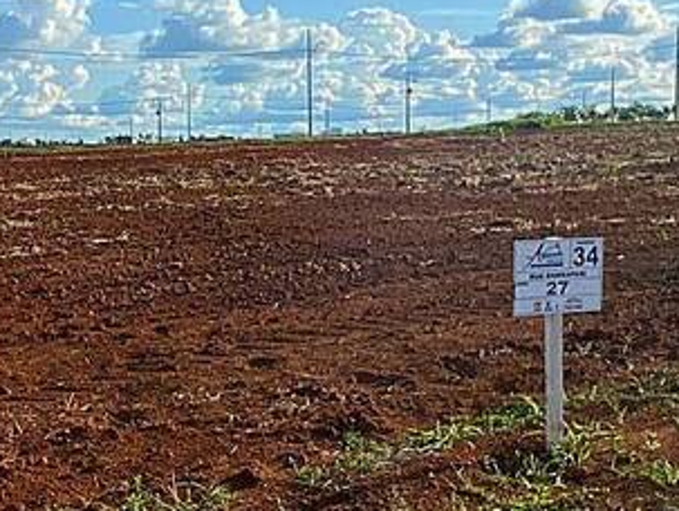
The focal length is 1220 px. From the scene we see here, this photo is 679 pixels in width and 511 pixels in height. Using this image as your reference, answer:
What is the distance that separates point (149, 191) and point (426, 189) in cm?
499

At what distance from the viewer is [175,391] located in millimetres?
6322

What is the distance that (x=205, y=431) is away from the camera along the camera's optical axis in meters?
5.49

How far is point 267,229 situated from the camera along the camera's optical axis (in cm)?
1412

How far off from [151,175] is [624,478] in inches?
796

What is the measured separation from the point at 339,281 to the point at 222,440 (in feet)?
14.8

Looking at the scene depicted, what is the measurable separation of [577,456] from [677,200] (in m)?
11.1

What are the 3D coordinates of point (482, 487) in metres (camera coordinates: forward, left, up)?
(4.46, -0.52, -0.84)

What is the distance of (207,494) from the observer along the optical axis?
4.61m

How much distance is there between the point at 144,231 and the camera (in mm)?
14678

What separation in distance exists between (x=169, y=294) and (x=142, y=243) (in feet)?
13.0

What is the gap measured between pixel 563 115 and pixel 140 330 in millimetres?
42655

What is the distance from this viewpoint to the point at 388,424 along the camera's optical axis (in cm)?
547

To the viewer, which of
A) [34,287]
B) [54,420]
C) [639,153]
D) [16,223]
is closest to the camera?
[54,420]

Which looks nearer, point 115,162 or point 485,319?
point 485,319

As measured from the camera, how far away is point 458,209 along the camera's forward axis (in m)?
15.4

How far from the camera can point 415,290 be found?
9131mm

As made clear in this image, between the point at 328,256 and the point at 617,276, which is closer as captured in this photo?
the point at 617,276

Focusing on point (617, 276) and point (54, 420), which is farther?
point (617, 276)

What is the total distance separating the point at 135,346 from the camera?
7579 millimetres

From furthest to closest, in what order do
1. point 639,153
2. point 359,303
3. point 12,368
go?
1. point 639,153
2. point 359,303
3. point 12,368

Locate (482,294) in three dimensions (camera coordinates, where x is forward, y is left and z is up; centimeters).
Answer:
(880, -102, -28)

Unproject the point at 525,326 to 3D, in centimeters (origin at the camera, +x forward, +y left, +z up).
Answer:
(744, -112, -43)
